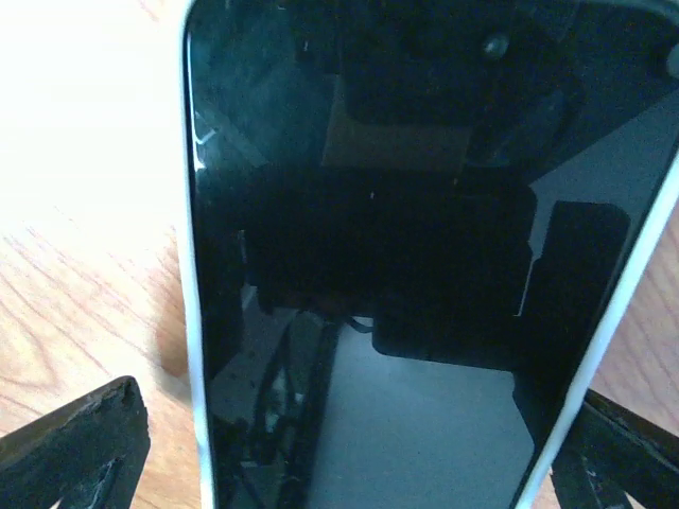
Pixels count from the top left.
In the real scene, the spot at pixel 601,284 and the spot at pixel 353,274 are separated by 4.4 cm, point to point.
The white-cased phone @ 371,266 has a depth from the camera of 7.7 cm.
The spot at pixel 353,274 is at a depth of 7.8 cm.
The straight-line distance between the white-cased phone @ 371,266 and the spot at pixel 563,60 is 4.5 cm.
